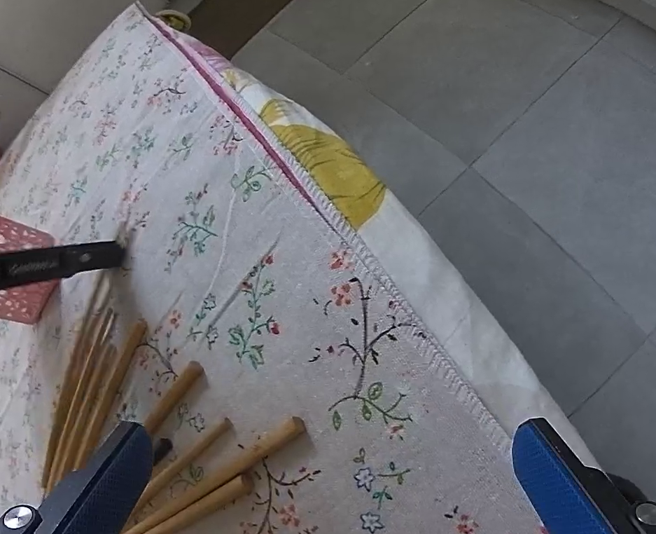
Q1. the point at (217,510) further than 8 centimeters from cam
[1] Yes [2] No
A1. [1] Yes

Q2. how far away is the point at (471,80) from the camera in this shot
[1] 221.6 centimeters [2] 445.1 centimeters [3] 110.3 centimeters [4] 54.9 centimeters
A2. [4] 54.9 centimeters

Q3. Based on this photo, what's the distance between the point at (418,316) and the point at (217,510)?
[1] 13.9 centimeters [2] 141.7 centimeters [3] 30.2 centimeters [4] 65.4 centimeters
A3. [1] 13.9 centimeters

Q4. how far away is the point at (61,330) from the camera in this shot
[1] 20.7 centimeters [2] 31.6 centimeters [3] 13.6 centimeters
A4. [2] 31.6 centimeters

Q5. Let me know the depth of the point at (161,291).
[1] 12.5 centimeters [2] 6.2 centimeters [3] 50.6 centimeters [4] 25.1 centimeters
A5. [4] 25.1 centimeters

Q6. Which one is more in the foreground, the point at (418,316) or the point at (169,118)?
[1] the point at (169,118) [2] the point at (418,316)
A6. [2] the point at (418,316)

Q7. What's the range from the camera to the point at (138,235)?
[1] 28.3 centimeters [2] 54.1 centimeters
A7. [1] 28.3 centimeters

